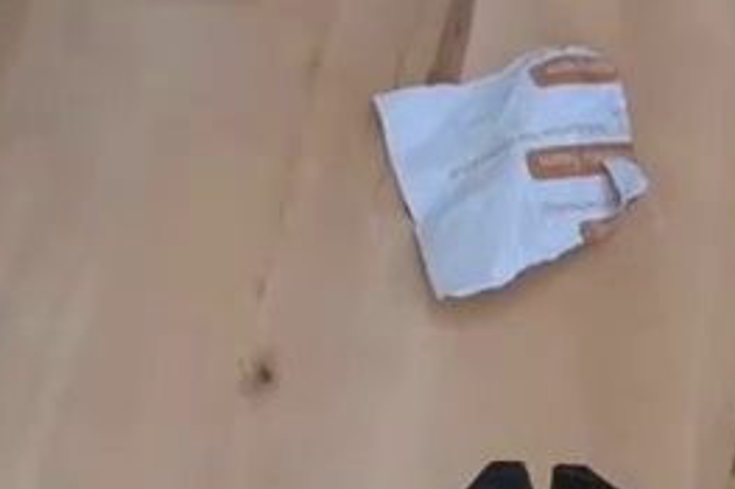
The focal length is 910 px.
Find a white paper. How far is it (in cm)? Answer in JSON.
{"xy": [518, 169], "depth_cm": 27.0}
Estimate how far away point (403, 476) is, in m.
0.25
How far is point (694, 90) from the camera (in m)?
0.31
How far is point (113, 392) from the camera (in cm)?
24.0
